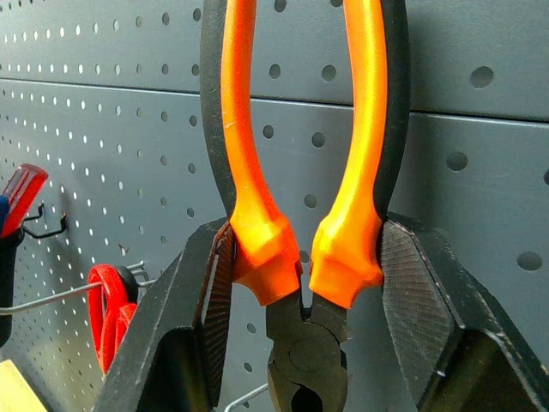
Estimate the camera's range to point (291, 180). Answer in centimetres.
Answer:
That's 14.3 centimetres.
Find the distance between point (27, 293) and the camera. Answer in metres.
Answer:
I'd say 0.407 metres.
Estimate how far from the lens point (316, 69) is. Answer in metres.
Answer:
That's 0.128 metres.
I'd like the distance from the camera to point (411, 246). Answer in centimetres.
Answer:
Point (411, 246) sits about 7.5 centimetres away.
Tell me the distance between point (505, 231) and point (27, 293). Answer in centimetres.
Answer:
Roughly 49.1 centimetres.
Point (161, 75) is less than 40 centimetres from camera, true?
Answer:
yes
